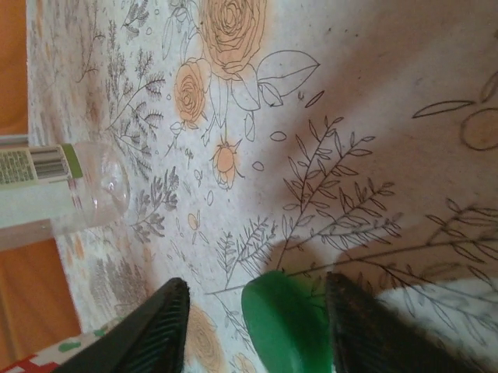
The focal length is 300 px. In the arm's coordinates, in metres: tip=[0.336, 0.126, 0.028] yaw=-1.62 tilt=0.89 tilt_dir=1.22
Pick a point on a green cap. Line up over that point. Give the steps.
Green cap: at (289, 337)
Going straight down, the gripper lands at: (282, 278)
Offset right in the image ≈ 0.010 m
Offset up in the image ≈ -0.015 m
Image right, in the arm's axes = (cos(yaw), sin(yaw)) = (cos(-1.62), sin(-1.62)) = (-0.049, -0.999)
Image up, in the arm's axes = (-sin(yaw), cos(yaw)) = (0.999, -0.049)
Move = offset right × image right + offset up × image up = 0.010 × (-0.049, -0.999) + (-0.015) × (0.999, -0.049) = (-0.015, -0.009) m
New position = tip + move = (0.336, 0.126) + (-0.015, -0.009) = (0.321, 0.117) m
Distance to move = √((-0.015)² + (-0.009)²) = 0.017 m
Lined up already (within 0.02 m)? 0.017 < 0.02, so yes
